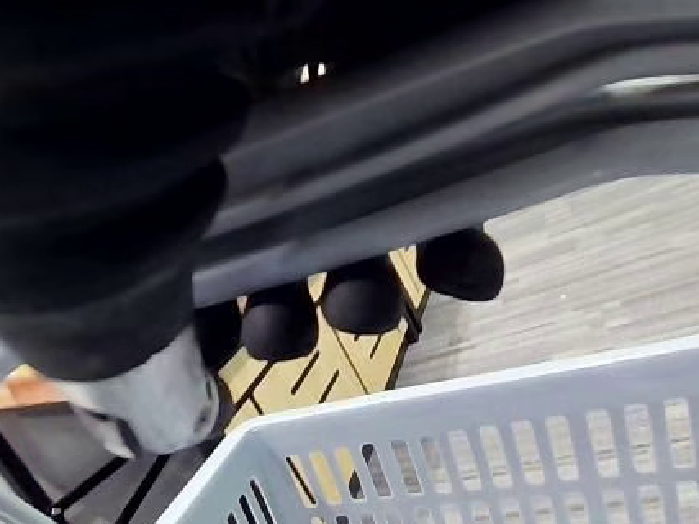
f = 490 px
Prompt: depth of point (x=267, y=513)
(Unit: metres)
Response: 0.274

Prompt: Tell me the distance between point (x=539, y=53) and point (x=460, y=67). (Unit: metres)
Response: 0.010

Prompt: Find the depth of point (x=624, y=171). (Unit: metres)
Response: 0.081

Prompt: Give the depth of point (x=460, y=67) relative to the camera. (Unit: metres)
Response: 0.071

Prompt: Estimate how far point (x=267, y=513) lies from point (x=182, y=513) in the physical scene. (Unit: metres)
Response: 0.068

